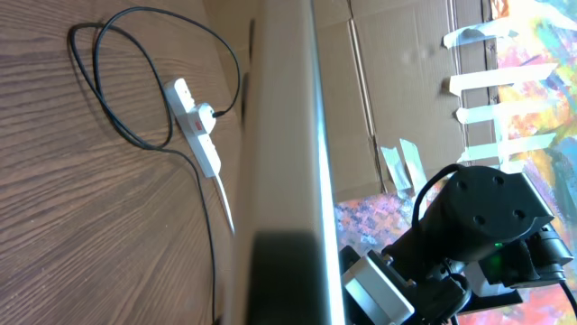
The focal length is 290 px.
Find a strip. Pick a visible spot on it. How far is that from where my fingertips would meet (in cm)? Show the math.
Where the fingertips would meet: pixel (286, 266), depth ≈ 9.5 cm
Strip: pixel (524, 73), depth ≈ 95.2 cm
Forward = object depth - fingertip depth = 95.2 - 9.5 = 85.7 cm
Right of the fingertips ≈ 77.3 cm
Down from the fingertips ≈ -32.8 cm
Straight-line distance = sqrt(forward^2 + right^2 + down^2) = sqrt(85.7^2 + 77.3^2 + (-32.8)^2) = 120.0 cm
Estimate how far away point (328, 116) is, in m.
1.004
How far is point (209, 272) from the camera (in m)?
0.077
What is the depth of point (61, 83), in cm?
30.5
